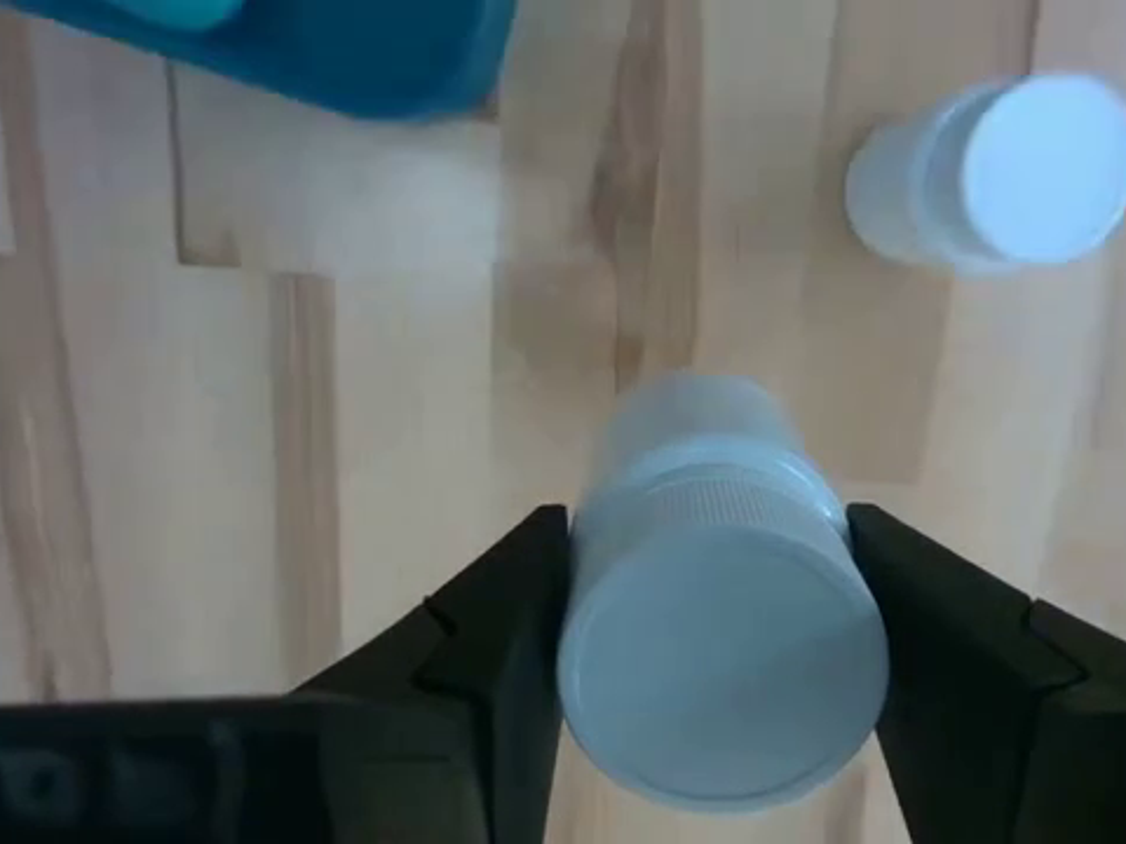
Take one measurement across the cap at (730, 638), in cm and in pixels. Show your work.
Actual size ≈ 3.3 cm
Opposite edges: (561, 638), (885, 638)
Size in pixels = 885 − 561 = 324 px
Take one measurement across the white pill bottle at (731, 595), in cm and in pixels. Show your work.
Actual size ≈ 3.2 cm
Opposite edges: (574, 576), (881, 614)
Size in pixels = √((881 − 574)² + (614 − 576)²) = 309 px
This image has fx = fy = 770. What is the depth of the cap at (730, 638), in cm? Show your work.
Depth = focal length × actual size ÷ size in pixels = 770 × 3.3 ÷ 324 = 7.8 cm
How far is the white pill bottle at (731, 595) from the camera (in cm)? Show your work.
Depth = focal length × actual size ÷ size in pixels = 770 × 3.2 ÷ 309 = 8.0 cm
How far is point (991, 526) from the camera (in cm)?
24.0
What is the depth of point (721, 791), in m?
0.081
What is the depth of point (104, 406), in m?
0.220
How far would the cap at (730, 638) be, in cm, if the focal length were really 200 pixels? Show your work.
Depth = focal length × actual size ÷ size in pixels = 200 × 3.3 ÷ 324 = 2.0 cm
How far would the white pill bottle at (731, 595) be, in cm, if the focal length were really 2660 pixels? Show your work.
Depth = focal length × actual size ÷ size in pixels = 2660 × 3.2 ÷ 309 = 27.5 cm
